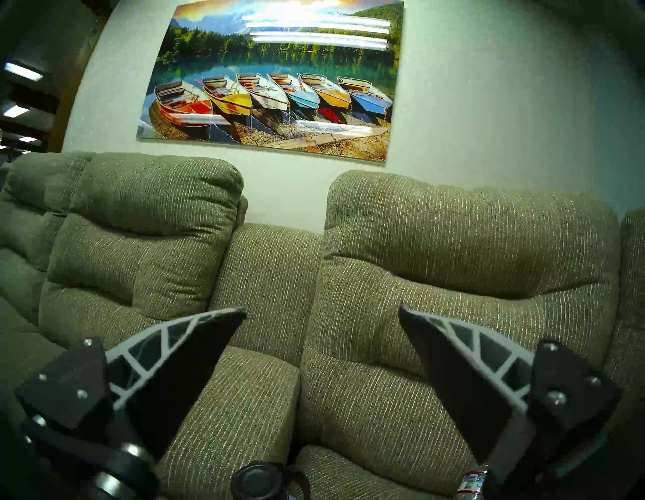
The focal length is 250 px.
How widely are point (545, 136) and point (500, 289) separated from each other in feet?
3.014

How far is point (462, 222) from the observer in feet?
1.602

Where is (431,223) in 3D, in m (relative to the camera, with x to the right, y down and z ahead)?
(0.240, -0.046, 0.511)

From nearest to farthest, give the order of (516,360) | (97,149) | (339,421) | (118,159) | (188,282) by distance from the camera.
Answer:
(516,360), (339,421), (188,282), (118,159), (97,149)

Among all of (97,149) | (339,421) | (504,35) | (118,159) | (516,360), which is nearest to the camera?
(516,360)

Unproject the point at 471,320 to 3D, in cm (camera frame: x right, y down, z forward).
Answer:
(28.8, 14.3, 43.5)

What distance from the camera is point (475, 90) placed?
35.43 inches

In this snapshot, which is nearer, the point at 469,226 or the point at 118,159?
the point at 469,226

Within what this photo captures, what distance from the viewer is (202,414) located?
0.320 meters

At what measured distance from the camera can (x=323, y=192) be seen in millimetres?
993

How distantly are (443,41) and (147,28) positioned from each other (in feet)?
5.126

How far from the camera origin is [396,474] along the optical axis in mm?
388

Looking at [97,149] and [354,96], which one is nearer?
[354,96]

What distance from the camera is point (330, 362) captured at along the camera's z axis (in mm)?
523

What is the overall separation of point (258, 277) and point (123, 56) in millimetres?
1557

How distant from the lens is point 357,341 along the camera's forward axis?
1.699 feet

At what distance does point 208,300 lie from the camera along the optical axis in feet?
2.192

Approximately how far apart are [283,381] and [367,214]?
0.408 meters

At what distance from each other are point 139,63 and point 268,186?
1047 mm

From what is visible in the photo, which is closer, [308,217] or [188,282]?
[188,282]

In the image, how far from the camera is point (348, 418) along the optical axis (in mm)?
465

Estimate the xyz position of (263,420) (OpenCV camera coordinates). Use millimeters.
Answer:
(-85, 266, 343)

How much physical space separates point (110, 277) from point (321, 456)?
2.266 ft
